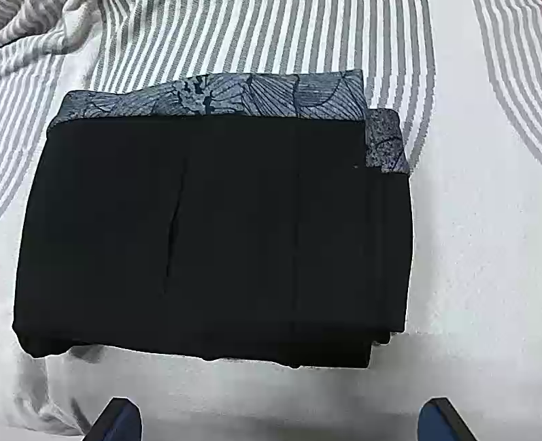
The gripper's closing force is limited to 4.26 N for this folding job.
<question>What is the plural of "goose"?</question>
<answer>The plural of "goose" is "geese".</answer>
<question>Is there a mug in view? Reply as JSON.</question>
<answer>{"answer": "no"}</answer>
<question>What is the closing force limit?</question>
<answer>The closing force is limited to 4.26 N.</answer>
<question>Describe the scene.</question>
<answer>A folded black garment with a patterned blue-grey band along its top edge lies on a pale fabric surface with grey stripes. Two dark gripper tips show at the bottom edge of the photo, apart from the garment.</answer>
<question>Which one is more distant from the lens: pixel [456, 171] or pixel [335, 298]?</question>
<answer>pixel [456, 171]</answer>
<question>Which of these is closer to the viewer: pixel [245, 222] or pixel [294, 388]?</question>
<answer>pixel [245, 222]</answer>
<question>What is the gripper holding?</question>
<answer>Nothing, it's empty</answer>
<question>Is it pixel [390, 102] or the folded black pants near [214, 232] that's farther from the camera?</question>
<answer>pixel [390, 102]</answer>
